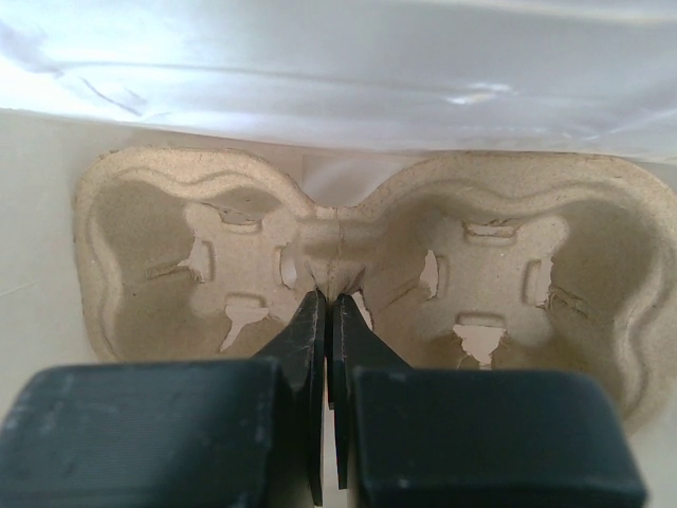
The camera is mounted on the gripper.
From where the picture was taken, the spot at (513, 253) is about 160 mm away.
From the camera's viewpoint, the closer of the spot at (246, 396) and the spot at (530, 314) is the spot at (246, 396).
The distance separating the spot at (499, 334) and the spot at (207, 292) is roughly 126 mm.
